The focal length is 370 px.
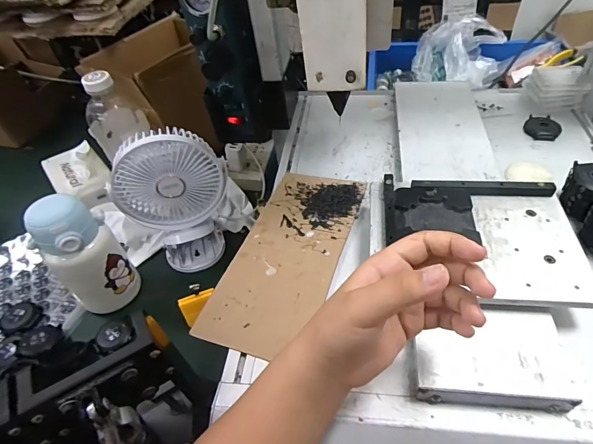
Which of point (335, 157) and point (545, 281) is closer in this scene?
point (545, 281)

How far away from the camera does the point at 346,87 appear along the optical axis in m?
0.330

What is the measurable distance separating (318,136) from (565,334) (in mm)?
401

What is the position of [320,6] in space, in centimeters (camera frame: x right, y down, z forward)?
(2.0, -17.1, 29.0)

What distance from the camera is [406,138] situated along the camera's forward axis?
0.502 meters

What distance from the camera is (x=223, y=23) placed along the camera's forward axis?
476 millimetres

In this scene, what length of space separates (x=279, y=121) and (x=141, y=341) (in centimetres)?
37.8

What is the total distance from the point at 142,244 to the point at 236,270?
0.312 m

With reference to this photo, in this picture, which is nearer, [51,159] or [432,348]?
[432,348]

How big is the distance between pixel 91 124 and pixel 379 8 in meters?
0.483

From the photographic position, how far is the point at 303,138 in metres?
0.565

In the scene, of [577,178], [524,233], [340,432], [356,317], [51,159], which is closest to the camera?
[356,317]

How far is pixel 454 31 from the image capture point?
2.596 feet

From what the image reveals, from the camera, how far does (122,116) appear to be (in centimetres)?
64.0

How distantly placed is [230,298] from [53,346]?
29.4 centimetres

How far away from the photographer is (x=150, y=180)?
543mm

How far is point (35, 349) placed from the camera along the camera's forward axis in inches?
20.19

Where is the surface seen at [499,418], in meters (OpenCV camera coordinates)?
(0.161, 0.156, 0.280)

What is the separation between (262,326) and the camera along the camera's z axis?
357mm

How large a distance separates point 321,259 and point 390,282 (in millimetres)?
199

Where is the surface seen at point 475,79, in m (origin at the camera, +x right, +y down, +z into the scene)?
(0.392, -0.311, 0.772)

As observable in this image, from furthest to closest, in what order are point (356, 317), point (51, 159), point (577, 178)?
1. point (51, 159)
2. point (577, 178)
3. point (356, 317)
